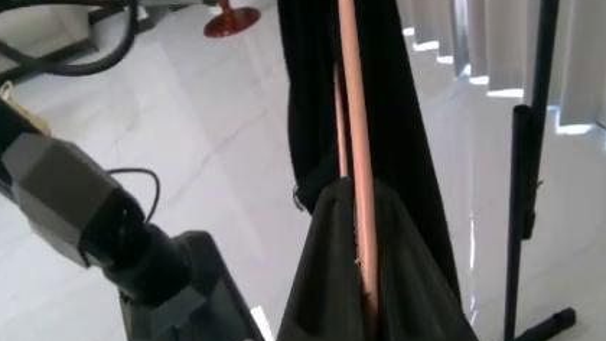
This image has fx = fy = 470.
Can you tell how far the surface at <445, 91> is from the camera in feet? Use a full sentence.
From the lens, the surface at <445, 91> is about 6.7 ft away.
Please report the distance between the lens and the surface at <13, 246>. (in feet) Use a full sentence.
Looking through the camera, the surface at <13, 246> is about 6.5 ft away.
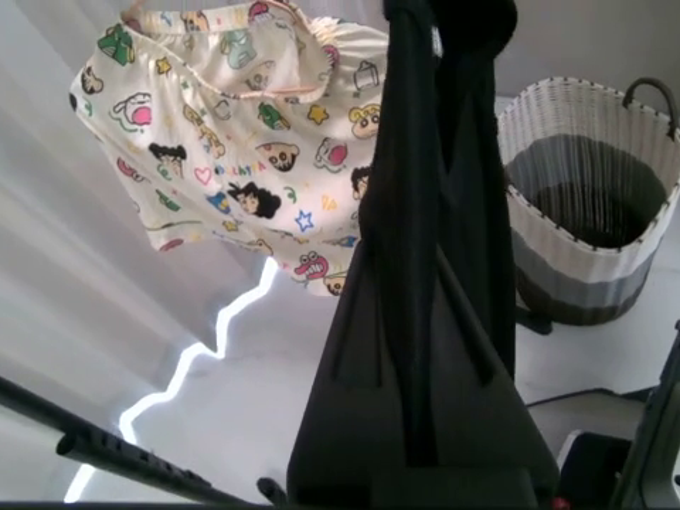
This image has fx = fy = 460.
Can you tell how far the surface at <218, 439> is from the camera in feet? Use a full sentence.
From the lens, the surface at <218, 439> is about 4.3 ft away.
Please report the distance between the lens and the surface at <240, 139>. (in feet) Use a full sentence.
Looking through the camera, the surface at <240, 139> is about 1.8 ft away.
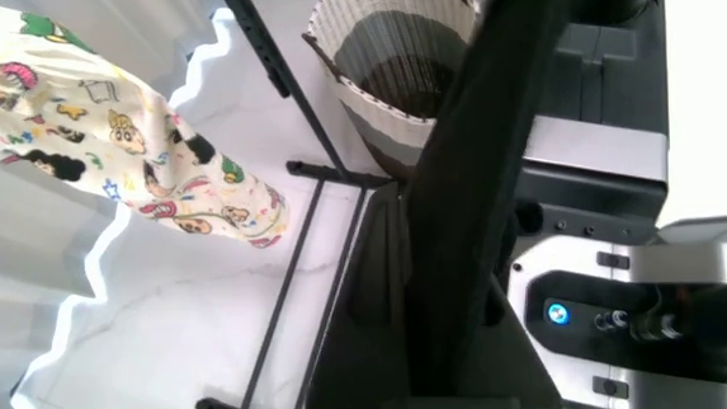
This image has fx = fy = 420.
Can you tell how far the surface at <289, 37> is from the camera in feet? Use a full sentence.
From the lens, the surface at <289, 37> is about 5.4 ft away.
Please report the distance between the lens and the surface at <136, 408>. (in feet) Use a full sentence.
Looking through the camera, the surface at <136, 408> is about 3.8 ft away.
